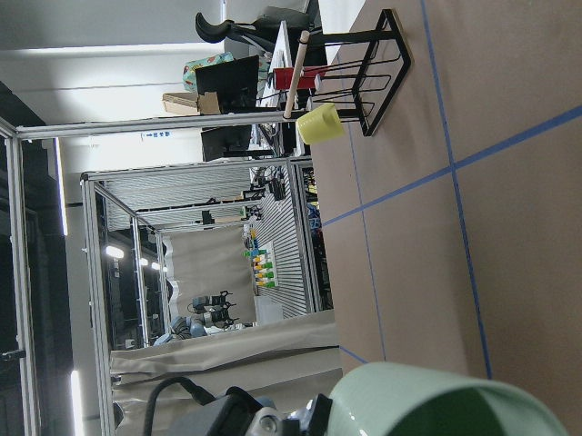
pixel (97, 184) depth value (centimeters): 213
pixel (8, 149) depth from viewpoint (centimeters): 124
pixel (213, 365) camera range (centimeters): 173
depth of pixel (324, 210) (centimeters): 136
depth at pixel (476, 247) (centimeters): 60
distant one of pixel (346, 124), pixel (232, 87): pixel (232, 87)
